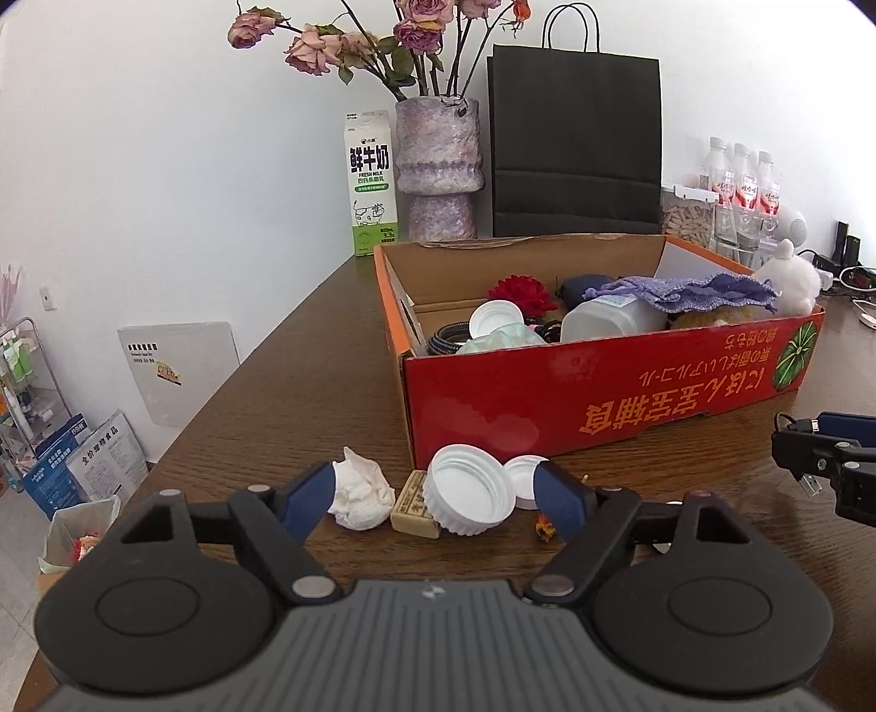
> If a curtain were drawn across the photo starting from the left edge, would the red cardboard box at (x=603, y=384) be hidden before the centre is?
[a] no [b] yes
a
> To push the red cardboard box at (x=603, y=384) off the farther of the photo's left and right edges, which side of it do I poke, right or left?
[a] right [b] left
a
